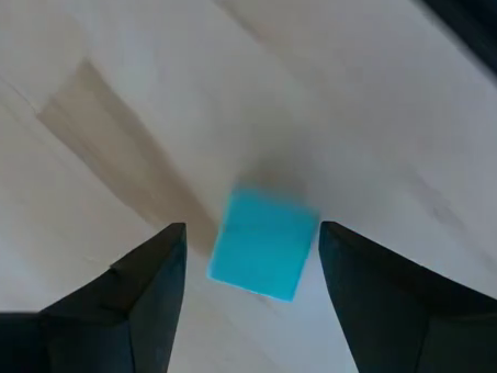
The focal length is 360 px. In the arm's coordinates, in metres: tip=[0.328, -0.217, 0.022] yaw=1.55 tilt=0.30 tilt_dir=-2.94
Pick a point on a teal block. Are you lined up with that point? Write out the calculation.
Teal block: pixel (263, 245)
Where the gripper would land: (257, 235)
Gap right in the picture ≈ 0.002 m
Gap up in the picture ≈ -0.003 m
Picture right, in the arm's axes = (cos(yaw), sin(yaw)) = (cos(1.55), sin(1.55)) = (0.021, 1.000)
Picture up, in the arm's axes = (-sin(yaw), cos(yaw)) = (-1.000, 0.021)
Move = gap right × picture right + gap up × picture up = 0.002 × (0.021, 1.000) + (-0.003) × (-1.000, 0.021) = (0.003, 0.002) m
Target = tip + move = (0.328, -0.217) + (0.003, 0.002) = (0.331, -0.215) m
Length of the move = √(0.003² + 0.002²) = 0.004 m
Lined up (within 0.02 m)? 0.004 < 0.02, so yes
